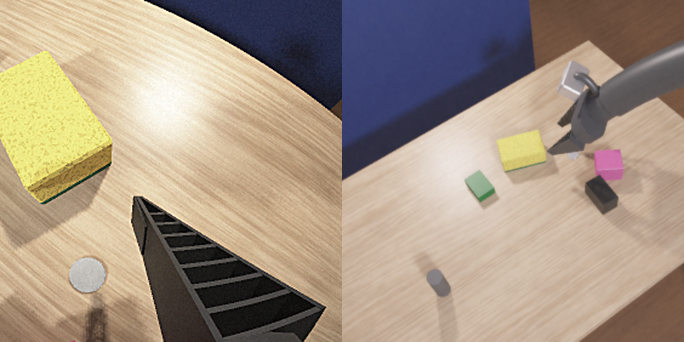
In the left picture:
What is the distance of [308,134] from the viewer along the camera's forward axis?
238 mm

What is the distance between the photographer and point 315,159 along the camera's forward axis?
231mm

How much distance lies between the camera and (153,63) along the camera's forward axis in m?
0.23

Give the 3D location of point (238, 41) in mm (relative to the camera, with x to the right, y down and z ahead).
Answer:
(158, -266, 551)

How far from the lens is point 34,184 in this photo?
0.14m

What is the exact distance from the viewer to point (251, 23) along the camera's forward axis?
1.625 ft

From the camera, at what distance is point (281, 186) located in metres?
0.21

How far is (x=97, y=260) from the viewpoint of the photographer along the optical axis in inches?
6.65

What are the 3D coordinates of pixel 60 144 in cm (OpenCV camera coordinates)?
(-6.2, -1.4, 14.6)

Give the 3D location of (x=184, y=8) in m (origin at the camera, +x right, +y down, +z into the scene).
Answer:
(0.048, -0.345, 0.540)

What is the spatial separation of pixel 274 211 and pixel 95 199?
13.3 cm

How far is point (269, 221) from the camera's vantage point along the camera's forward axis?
0.20m

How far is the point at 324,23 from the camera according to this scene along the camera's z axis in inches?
16.21
